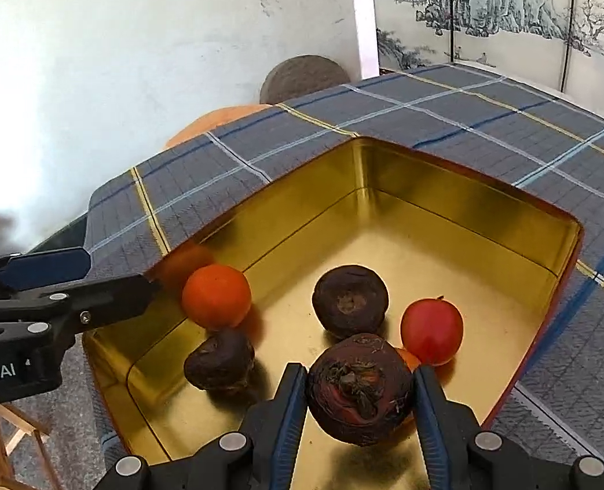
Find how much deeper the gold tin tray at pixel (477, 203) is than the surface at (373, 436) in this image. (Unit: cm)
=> 11.3
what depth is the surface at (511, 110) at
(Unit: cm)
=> 37.7
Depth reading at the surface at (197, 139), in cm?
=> 45.1
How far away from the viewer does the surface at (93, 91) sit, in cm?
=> 124.3
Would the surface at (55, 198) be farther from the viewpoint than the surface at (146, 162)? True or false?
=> True
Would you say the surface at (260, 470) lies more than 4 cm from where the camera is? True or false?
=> True
